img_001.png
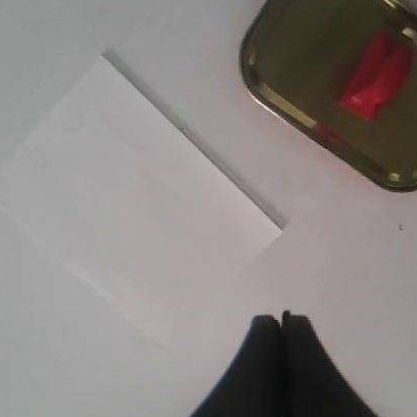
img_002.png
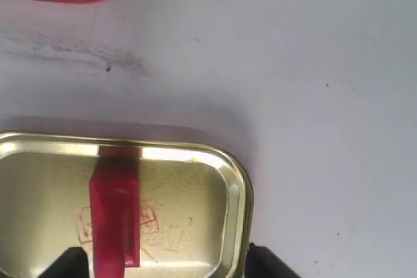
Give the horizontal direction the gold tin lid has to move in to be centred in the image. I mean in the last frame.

Right.

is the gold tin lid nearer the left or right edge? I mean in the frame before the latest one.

Right.

